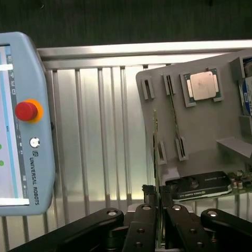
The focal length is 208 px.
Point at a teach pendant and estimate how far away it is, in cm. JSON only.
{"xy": [12, 121], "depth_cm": 33.0}
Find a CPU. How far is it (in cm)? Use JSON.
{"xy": [202, 86], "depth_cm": 33.7}
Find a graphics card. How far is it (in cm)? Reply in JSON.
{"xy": [207, 186], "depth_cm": 29.9}
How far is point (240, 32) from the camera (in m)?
1.171
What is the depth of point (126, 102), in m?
0.363
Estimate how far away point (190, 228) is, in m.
0.087
